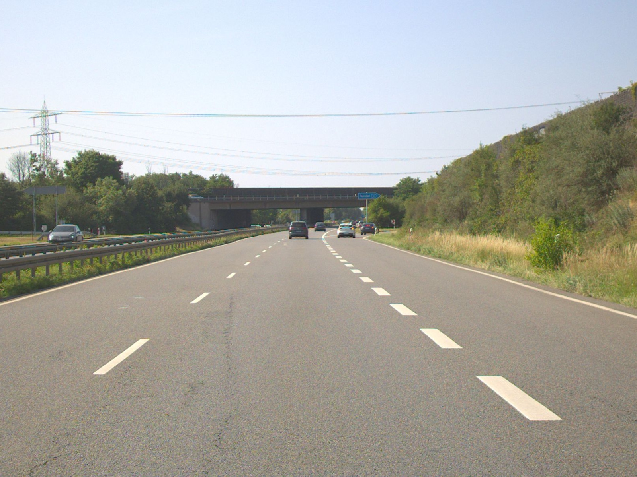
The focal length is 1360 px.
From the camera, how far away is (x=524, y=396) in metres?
12.1

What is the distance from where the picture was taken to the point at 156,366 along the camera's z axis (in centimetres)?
1446

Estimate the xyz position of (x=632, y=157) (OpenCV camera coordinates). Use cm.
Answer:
(1143, -293, 4973)

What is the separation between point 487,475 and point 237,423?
2695mm

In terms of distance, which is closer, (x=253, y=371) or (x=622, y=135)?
(x=253, y=371)

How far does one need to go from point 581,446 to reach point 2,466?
3.87 metres

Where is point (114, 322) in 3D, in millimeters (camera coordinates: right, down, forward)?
(-3116, 1280, 20884)

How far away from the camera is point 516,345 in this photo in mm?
17315

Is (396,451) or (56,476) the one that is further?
(396,451)

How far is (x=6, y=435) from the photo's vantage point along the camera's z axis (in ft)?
32.1

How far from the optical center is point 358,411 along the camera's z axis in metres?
11.1

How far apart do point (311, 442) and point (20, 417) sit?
253cm

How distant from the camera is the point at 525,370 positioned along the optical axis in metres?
14.3

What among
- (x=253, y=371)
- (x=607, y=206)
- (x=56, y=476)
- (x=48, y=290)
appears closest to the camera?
(x=56, y=476)

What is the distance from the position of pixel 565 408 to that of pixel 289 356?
4963 millimetres

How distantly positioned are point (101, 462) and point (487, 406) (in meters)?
3.92

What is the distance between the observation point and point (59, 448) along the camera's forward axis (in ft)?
30.2

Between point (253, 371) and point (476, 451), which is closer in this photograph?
point (476, 451)

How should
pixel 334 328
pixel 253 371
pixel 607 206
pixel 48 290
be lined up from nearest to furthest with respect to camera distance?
pixel 253 371, pixel 334 328, pixel 48 290, pixel 607 206

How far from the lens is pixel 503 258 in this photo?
150 ft

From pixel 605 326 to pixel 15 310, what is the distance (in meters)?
10.7

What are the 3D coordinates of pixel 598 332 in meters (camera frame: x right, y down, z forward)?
(3.98, 1.32, 19.35)

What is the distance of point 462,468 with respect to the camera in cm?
848
